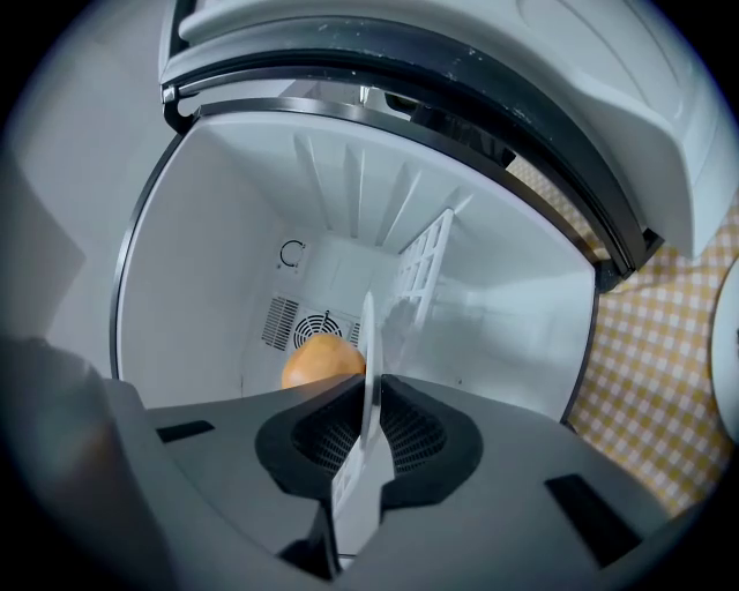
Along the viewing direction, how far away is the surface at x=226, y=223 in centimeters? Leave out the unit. 16.0
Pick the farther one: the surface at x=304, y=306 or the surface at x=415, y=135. surface at x=304, y=306
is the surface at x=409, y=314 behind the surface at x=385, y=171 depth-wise yes
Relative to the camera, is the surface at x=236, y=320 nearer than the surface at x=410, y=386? no
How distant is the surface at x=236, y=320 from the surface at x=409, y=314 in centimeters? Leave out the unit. 25.4
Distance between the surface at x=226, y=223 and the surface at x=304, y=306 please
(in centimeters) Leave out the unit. 16.9
